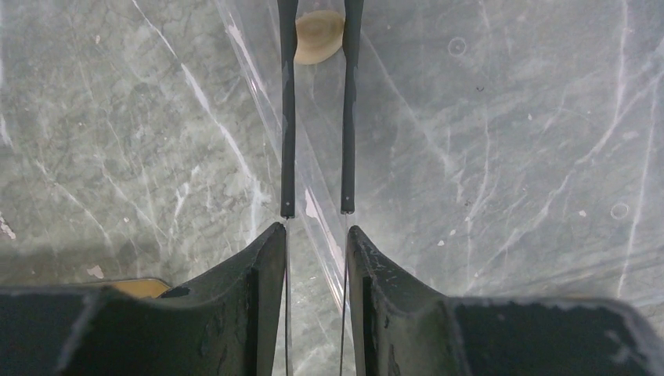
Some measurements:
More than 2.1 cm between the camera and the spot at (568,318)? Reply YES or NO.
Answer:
YES
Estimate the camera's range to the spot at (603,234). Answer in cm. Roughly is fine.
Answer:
22
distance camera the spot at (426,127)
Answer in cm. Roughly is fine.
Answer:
21
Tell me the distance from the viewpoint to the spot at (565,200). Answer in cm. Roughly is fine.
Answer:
22
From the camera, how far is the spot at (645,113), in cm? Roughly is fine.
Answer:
20
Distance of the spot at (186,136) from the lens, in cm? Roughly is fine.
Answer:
23
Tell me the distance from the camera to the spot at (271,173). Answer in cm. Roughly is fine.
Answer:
23
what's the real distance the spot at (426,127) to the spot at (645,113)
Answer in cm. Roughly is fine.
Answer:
13
